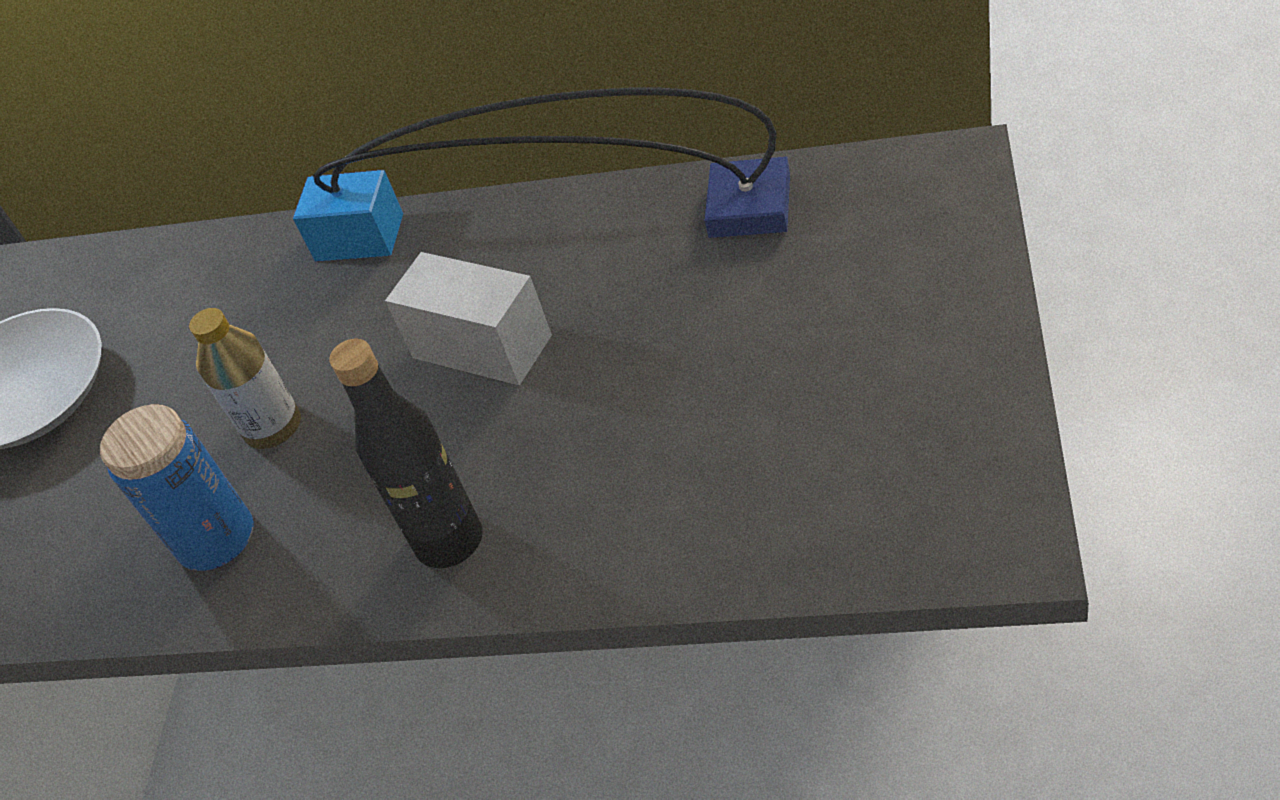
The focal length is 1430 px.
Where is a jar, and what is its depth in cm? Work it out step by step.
Position in the image: (176, 487)
Endpoints: (122, 416), (234, 557)
Span in pixels = sqrt((234 - 122)^2 + (557 - 416)^2) = 180 px
Physical span ≈ 15.3 cm
Distance from the camera = focal length * physical span / span in pixels = 1430 * 15.3 / 180 = 121.5 cm
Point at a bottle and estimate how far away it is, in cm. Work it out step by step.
Position in the image: (407, 462)
Endpoints: (367, 469), (436, 435)
Span in pixels = sqrt((436 - 367)^2 + (469 - 435)^2) = 77 px
Physical span ≈ 5.7 cm
Distance from the camera = focal length * physical span / span in pixels = 1430 * 5.7 / 77 = 105.9 cm
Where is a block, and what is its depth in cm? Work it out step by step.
Position in the image: (470, 317)
Endpoints: (389, 296), (549, 337)
Span in pixels = sqrt((549 - 389)^2 + (337 - 296)^2) = 165 px
Physical span ≈ 14.6 cm
Distance from the camera = focal length * physical span / span in pixels = 1430 * 14.6 / 165 = 126.5 cm
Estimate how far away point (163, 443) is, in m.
1.116
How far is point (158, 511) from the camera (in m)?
1.144
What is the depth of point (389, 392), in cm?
104.1
